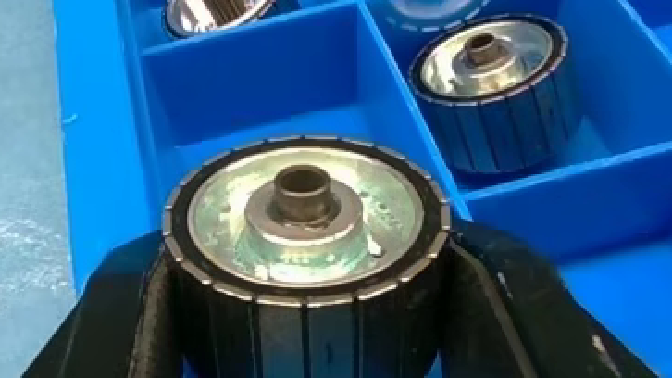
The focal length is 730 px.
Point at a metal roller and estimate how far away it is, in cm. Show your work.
Location: (302, 241)
Edge pixels: (178, 279), (441, 279)
Apparent size = 441 - 178 = 263 px
Physical size ≈ 3.3 cm
Distance = focal length × physical size / apparent size = 730 × 3.3 / 263 = 9.2 cm
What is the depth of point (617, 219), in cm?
14.4
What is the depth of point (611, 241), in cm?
15.0
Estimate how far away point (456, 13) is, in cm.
17.1
